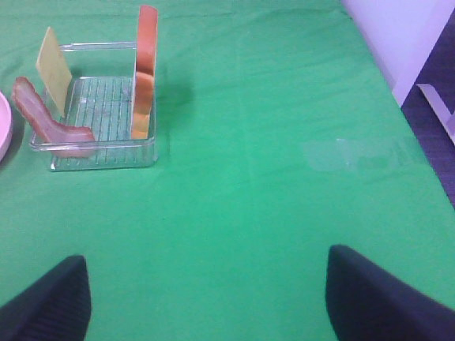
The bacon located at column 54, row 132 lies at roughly 448 mm from the camera.
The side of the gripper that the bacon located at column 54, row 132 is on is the left.
